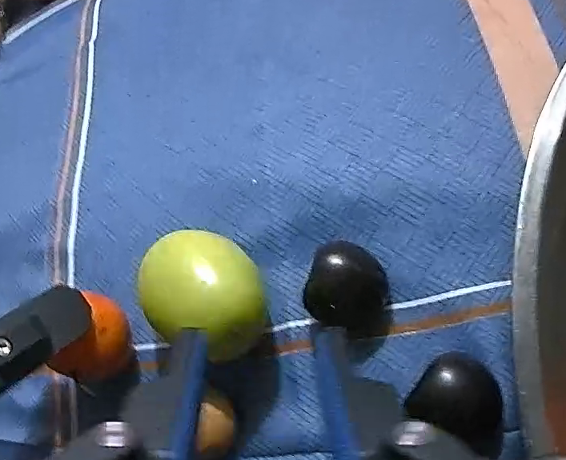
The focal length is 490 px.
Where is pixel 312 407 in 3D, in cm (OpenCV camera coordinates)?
(1.0, 5.9, 15.5)

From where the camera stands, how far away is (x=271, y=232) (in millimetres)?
179

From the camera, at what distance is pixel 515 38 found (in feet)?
0.54

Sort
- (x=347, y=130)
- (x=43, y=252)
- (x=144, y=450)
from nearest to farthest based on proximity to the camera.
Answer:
(x=144, y=450) → (x=347, y=130) → (x=43, y=252)

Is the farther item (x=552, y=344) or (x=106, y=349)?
(x=106, y=349)

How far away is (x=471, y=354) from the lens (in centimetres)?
14.2

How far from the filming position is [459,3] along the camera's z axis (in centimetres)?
17.8

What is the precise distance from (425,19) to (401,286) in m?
0.11

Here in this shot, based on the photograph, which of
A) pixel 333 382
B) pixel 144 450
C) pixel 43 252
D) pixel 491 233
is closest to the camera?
pixel 144 450

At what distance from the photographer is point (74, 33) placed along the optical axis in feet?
0.87

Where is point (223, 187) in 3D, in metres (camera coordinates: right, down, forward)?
(-0.023, -0.017, 0.192)

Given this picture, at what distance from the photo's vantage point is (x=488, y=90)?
16.4cm

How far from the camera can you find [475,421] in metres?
0.12

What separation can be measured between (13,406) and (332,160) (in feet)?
0.61

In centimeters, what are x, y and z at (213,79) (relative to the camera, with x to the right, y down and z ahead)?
(-3.1, -6.8, 21.2)

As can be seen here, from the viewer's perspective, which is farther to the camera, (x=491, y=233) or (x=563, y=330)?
(x=491, y=233)

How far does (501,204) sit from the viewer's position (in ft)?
0.50

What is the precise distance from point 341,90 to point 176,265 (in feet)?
0.32

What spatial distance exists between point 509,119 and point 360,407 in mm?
120

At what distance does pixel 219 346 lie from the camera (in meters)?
0.14

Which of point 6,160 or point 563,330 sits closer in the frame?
point 563,330

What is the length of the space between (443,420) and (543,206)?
0.06m

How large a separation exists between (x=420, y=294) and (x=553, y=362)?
51 mm
